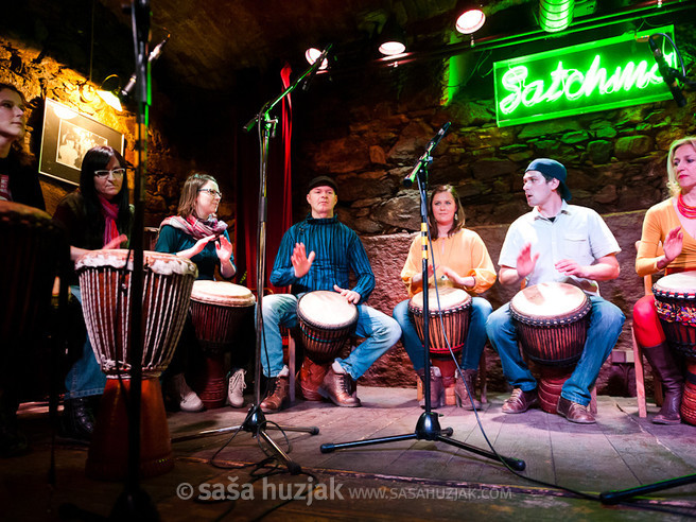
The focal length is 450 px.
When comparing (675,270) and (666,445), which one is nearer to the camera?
(666,445)

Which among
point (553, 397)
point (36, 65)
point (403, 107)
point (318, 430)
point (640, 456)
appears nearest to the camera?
point (640, 456)

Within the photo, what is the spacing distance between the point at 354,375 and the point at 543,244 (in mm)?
1672

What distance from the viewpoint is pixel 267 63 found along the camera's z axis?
16.2ft

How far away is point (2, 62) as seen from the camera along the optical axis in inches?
131

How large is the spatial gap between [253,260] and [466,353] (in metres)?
2.38

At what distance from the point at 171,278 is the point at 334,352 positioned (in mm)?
1717

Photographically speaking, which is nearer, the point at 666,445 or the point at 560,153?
the point at 666,445

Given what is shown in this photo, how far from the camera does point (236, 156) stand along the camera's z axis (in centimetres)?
482

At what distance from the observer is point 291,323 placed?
11.5ft

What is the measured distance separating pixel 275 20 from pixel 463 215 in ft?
8.76

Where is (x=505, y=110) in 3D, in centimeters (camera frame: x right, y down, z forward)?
(148, -141, 428)

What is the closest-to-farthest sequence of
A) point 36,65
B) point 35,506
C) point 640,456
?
point 35,506 → point 640,456 → point 36,65

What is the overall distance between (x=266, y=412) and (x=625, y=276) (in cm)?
296

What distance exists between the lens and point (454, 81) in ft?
15.0

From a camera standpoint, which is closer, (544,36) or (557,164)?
(557,164)

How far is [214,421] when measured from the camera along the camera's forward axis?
2.79 metres

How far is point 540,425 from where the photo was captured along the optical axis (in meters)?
2.55

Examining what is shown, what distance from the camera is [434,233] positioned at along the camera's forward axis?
385 centimetres

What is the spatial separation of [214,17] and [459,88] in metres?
2.47

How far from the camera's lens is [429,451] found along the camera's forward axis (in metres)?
2.02

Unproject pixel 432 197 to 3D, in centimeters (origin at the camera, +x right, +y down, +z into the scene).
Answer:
(73, -55, 394)

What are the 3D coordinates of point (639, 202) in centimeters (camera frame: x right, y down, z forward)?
(243, -49, 383)
